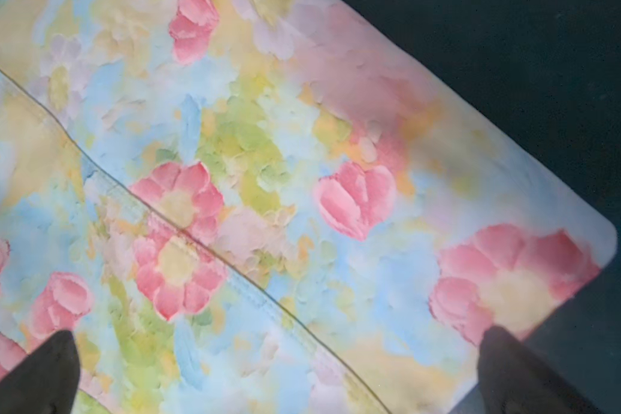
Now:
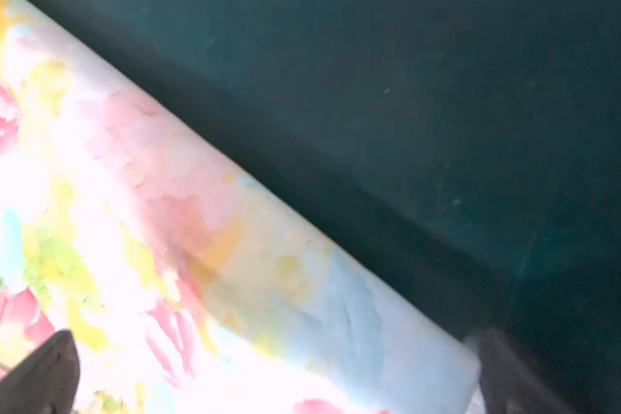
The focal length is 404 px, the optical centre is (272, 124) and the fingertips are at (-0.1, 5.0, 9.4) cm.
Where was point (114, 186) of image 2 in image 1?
[329, 69]
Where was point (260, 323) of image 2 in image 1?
[460, 167]
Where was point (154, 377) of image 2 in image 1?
[324, 230]
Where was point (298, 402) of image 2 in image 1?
[482, 228]
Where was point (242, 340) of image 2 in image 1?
[441, 181]
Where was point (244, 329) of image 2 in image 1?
[445, 172]
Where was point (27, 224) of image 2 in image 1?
[207, 110]
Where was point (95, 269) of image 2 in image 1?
[281, 143]
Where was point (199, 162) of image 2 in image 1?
[405, 59]
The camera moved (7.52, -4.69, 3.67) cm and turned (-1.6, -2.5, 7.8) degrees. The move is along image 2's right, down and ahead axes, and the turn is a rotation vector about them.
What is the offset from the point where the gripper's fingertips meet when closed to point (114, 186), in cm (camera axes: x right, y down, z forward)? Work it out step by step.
Same point in image 1: (329, 69)
Lens distortion: small
Corrected for the turn = (329, 69) rotated by (1.6, 2.5, -7.8) degrees = (338, 49)
Shift in x = 338 - 114 = 224 px
Pixels from centre = 338 - 272 = 66 px
Depth = (focal length * move right - pixels from centre * move ahead) / shift = (404 * 7.52 - 66 * 3.67) / 224 = (3038.08 - 242.22) / 224 = 2795.86 / 224 = 12.5 cm
Right of the camera = (x - centre x) * depth / focal length = (114 - 272) * 12.5 / 404 = -4.9 cm
Down from the camera = (y - centre y) * depth / focal length = (186 - 124) * 12.5 / 404 = 1.9 cm
Offset = (right, down, depth) - fingertips = (-4.9, 1.9, 12.5) - (-0.1, 5.0, 9.4) = (-4.8, -3.1, 3.1) cm
Would the fingertips close on that exact spot? no
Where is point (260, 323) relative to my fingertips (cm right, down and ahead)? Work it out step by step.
Same point in image 1: (460, 167)
Lens distortion: small
Corrected for the turn = (460, 167) rotated by (1.6, 2.5, -7.8) degrees = (485, 129)
Shift in x = 485 - 260 = 225 px
Pixels from centre = 485 - 272 = 213 px
Depth = (focal length * move right - pixels from centre * move ahead) / shift = (404 * 7.52 - 213 * 3.67) / 225 = (3038.08 - 781.71) / 225 = 2256.37 / 225 = 10.0 cm
Right of the camera ≈ -0.3 cm
Down from the camera ≈ 4.6 cm
Offset = (right, down, depth) - fingertips = (-0.3, 4.6, 10.0) - (-0.1, 5.0, 9.4) = (-0.2, -0.4, 0.6) cm
Would the fingertips close on that exact spot? maybe
